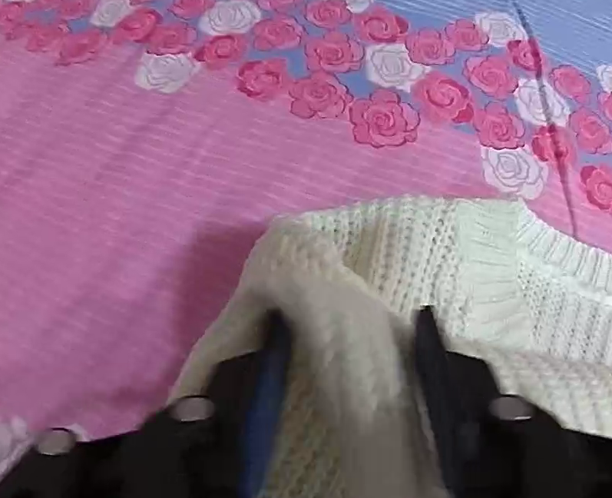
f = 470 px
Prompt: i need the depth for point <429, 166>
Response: approx. 222 mm

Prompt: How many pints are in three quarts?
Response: Six pints

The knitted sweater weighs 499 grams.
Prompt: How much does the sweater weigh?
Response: The sweater weighs 499 grams.

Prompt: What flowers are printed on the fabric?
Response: Roses

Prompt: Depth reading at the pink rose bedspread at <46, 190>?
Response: approx. 215 mm

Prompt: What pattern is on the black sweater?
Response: White

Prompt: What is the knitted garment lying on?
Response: A pink and blue floral bedspread

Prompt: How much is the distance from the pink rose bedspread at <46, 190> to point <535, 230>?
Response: approx. 238 mm

